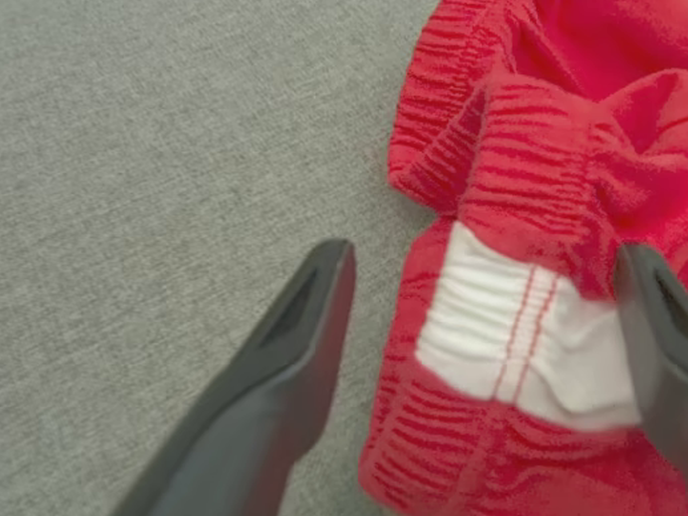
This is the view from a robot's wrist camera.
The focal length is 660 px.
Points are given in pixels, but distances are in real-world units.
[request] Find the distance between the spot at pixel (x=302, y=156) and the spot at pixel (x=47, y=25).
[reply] 11.4 centimeters
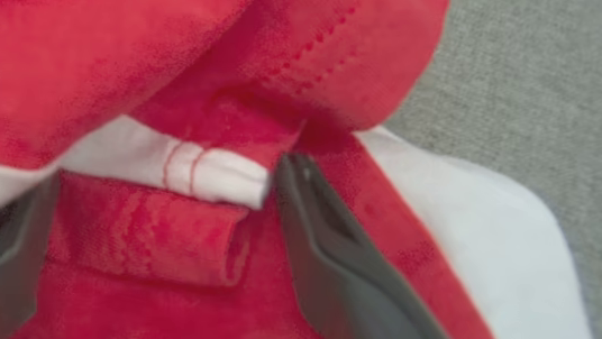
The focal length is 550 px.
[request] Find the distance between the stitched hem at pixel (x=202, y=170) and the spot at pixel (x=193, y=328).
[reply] 2.9 centimeters
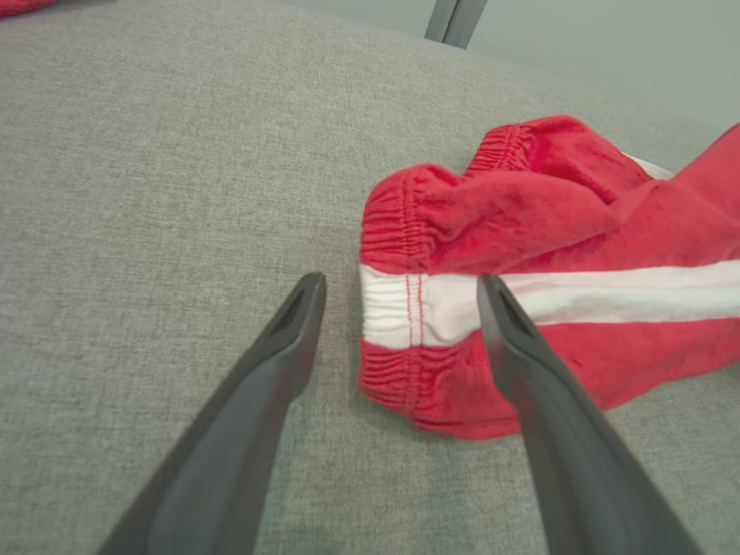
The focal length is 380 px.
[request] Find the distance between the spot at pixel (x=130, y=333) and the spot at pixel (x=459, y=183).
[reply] 11.7 centimeters
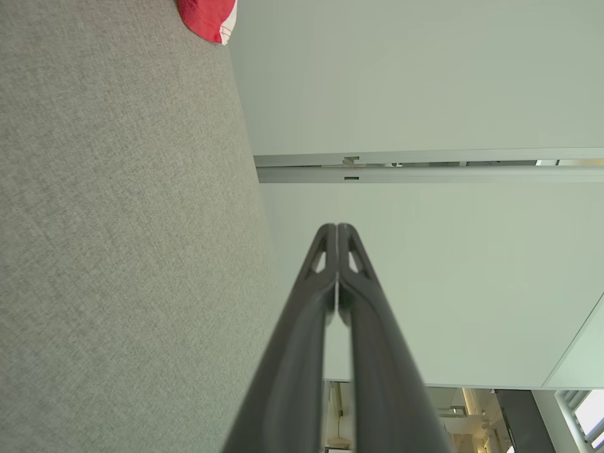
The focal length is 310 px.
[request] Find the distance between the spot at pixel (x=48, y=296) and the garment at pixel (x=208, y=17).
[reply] 23.5 centimeters
